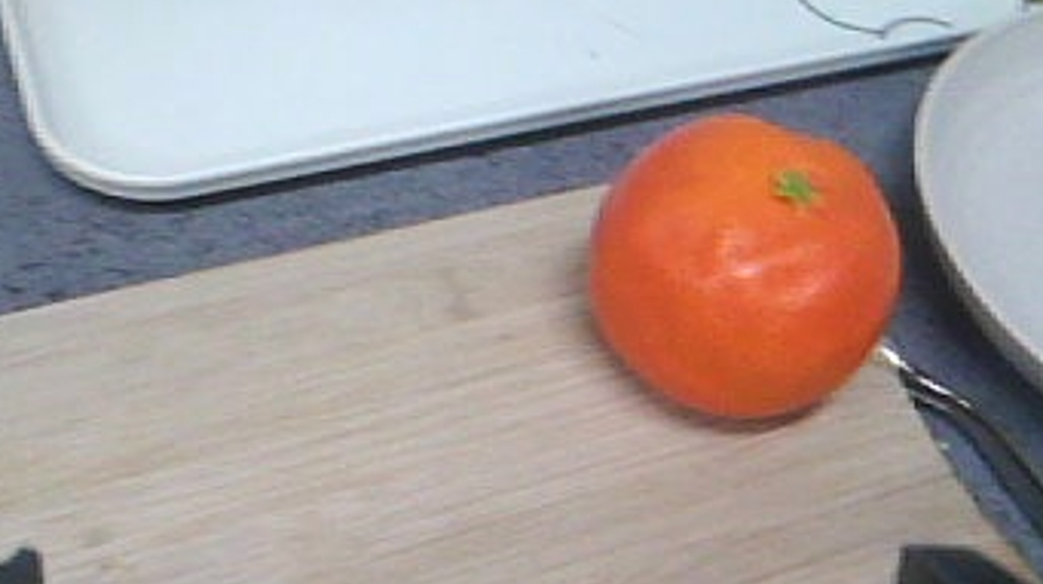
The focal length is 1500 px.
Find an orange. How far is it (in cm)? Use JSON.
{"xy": [744, 243], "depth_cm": 33.2}
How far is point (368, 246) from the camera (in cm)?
38.6
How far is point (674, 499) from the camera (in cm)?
34.7
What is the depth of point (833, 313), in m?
0.331
